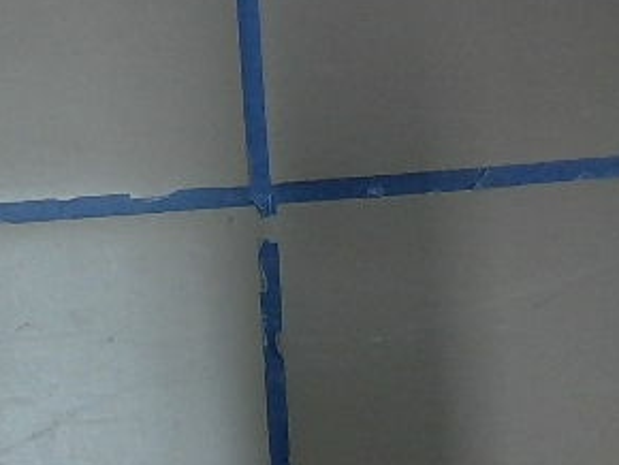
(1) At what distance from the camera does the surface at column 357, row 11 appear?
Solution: 0.470 m
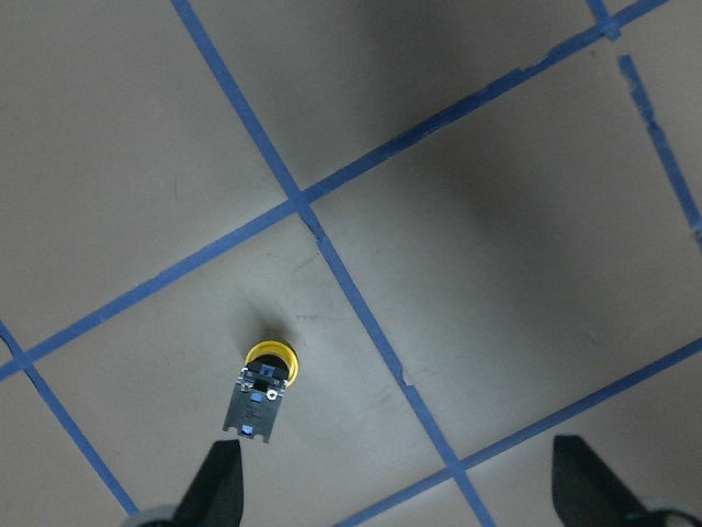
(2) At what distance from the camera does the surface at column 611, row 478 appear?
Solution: 0.119 m
